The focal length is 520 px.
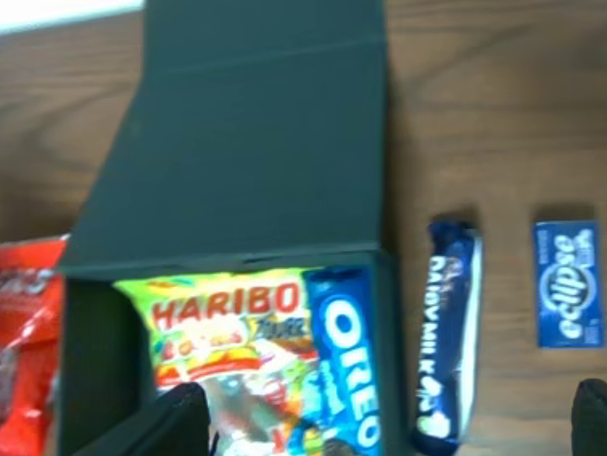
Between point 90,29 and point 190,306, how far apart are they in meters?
0.267

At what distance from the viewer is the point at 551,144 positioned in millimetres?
333

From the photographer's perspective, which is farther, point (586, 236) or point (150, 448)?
point (586, 236)

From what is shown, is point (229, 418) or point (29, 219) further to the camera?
point (29, 219)

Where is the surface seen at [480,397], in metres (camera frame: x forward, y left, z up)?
(0.323, -0.114, -0.109)

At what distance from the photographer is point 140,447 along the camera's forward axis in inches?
3.02

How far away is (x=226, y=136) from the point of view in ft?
1.212

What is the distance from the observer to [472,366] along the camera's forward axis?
318 mm

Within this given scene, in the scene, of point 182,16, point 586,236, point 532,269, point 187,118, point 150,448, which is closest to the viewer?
point 150,448

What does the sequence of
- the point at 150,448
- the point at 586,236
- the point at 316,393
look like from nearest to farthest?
the point at 150,448 < the point at 586,236 < the point at 316,393

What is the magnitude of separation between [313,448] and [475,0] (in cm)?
33.1

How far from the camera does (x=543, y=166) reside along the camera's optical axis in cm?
33.3

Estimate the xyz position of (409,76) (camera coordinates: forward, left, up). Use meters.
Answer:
(0.374, -0.078, 0.110)

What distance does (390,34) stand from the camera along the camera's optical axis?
15.14 inches

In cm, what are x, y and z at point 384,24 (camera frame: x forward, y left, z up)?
(38.6, -6.1, 15.2)

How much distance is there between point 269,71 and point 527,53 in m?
0.188

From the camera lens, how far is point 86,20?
1.571 feet

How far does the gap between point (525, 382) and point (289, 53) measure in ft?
0.953

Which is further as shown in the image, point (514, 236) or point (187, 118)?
point (187, 118)

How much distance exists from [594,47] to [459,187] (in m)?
0.135

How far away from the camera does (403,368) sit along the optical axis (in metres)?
0.330

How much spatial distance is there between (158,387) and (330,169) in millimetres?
194

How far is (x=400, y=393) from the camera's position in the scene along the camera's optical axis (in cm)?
31.6
